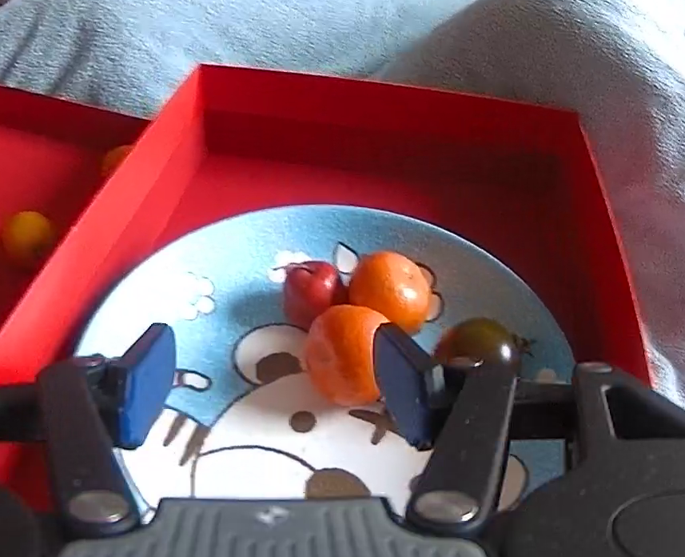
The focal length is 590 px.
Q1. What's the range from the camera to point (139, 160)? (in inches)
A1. 10.9 inches

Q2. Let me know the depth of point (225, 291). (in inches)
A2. 11.0 inches

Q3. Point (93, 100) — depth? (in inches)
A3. 15.3 inches

